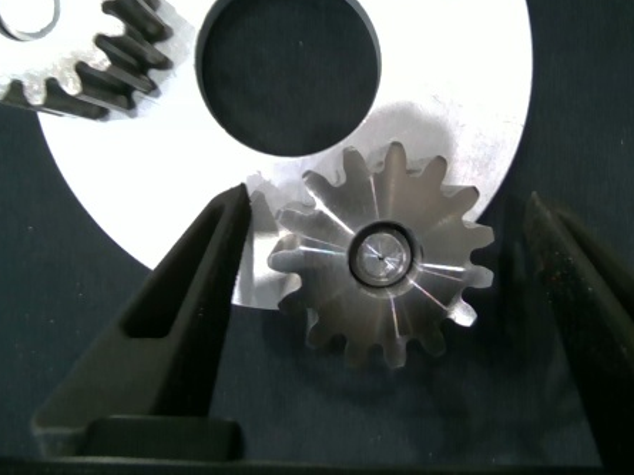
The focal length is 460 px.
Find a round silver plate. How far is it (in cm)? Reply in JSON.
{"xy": [147, 166], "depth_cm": 12.4}
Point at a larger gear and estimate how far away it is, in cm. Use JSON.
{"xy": [382, 241], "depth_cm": 10.7}
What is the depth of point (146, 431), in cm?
6.3
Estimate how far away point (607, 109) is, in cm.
14.0
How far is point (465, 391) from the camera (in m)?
0.14
